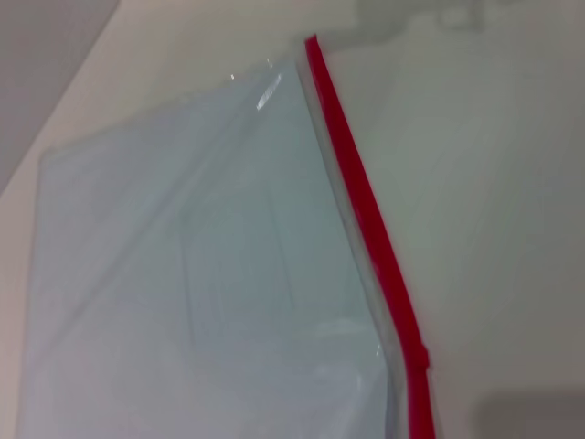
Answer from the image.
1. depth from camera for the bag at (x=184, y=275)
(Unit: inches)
12.9 in
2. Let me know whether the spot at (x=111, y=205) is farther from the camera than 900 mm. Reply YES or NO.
NO
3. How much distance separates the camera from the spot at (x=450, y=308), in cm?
26.2 cm
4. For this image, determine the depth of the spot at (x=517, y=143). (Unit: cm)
29.6 cm
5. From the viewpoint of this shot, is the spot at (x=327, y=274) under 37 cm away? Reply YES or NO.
YES
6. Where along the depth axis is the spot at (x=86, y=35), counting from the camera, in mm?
482 mm
